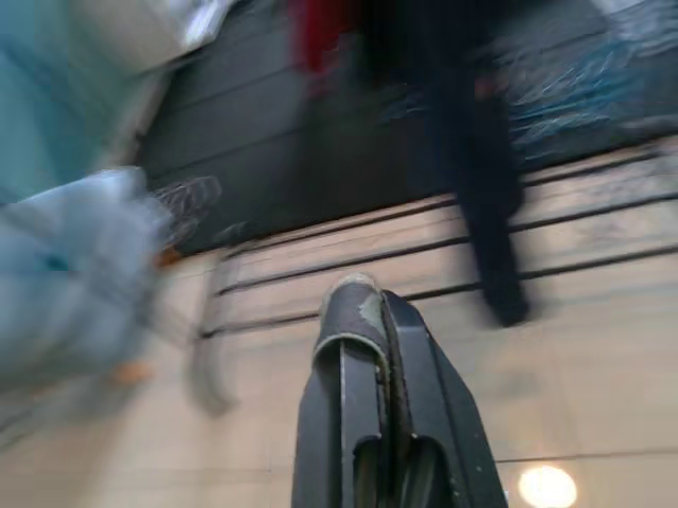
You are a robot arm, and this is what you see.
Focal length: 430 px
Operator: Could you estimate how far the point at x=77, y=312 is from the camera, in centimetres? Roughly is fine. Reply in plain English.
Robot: From the lens, the point at x=77, y=312 is about 90 cm away.
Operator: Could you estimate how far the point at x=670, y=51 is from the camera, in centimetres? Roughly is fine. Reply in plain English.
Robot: From the lens, the point at x=670, y=51 is about 108 cm away.
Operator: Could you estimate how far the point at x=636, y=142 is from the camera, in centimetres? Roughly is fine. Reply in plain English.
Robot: From the lens, the point at x=636, y=142 is about 95 cm away.
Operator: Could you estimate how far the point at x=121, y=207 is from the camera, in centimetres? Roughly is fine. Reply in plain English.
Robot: From the lens, the point at x=121, y=207 is about 107 cm away.
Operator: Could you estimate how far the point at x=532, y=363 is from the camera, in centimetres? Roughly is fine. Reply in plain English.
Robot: From the lens, the point at x=532, y=363 is about 81 cm away.
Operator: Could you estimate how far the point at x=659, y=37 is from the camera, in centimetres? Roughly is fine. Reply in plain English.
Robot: From the lens, the point at x=659, y=37 is about 112 cm away.
